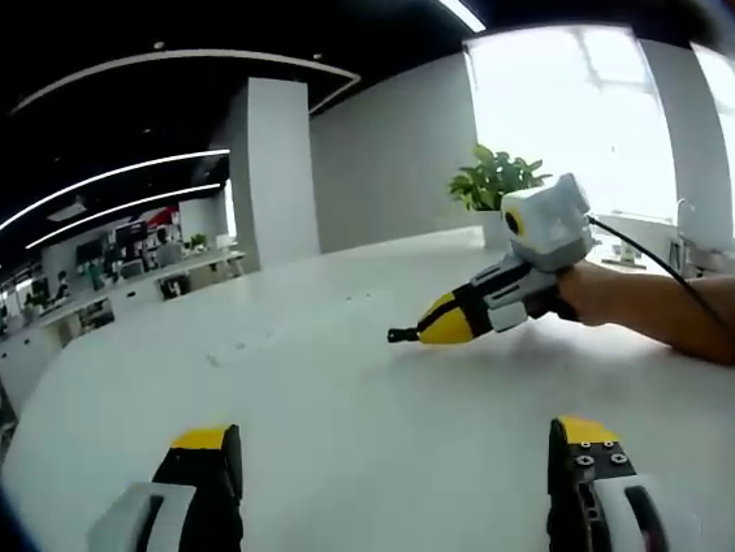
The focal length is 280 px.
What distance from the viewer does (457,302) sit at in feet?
0.835

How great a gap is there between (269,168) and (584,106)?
2838 mm

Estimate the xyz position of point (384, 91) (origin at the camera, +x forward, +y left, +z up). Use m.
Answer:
(2.611, -0.146, 2.084)

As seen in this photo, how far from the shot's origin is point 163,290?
3.506 m

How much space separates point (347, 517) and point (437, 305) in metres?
0.206

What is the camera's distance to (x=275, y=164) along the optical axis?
242.7 centimetres

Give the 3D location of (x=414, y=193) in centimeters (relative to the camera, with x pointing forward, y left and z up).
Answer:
(272.1, -46.8, 85.2)

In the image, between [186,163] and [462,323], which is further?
[186,163]

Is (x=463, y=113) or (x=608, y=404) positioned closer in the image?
(x=608, y=404)

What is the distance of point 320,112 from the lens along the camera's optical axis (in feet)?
10.921

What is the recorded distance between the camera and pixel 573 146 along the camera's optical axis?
1570 millimetres

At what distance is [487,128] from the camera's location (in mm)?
2085

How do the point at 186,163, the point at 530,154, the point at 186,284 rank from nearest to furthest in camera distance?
the point at 530,154 → the point at 186,284 → the point at 186,163

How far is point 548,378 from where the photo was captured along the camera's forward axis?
19.0 cm

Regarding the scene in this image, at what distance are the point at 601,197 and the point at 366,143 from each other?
8.195 ft

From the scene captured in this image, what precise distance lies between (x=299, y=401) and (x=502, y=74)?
2.812 meters

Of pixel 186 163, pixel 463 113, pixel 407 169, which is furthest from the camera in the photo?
pixel 186 163

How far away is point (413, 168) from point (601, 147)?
183.2 cm

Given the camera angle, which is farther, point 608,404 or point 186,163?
point 186,163

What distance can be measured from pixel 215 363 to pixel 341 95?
3582mm

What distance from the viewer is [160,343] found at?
36.8cm

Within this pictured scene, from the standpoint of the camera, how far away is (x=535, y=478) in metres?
0.103

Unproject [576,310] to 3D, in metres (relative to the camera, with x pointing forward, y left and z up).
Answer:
(0.205, -0.197, -0.029)
